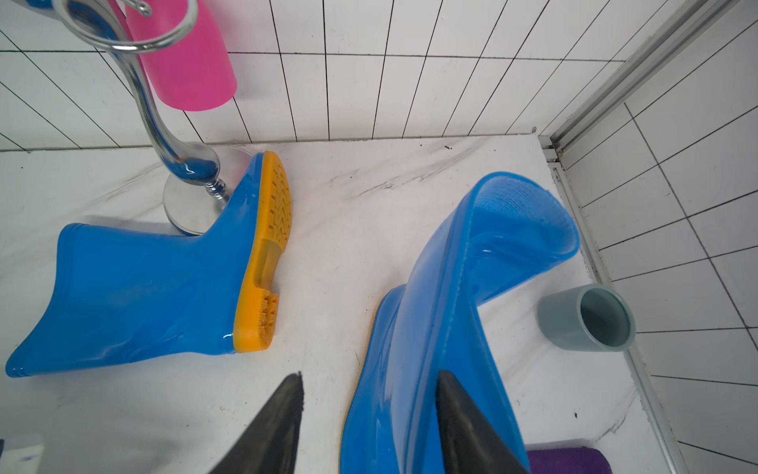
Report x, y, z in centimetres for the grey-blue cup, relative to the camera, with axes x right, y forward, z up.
(31.4, 35.9, -11.7)
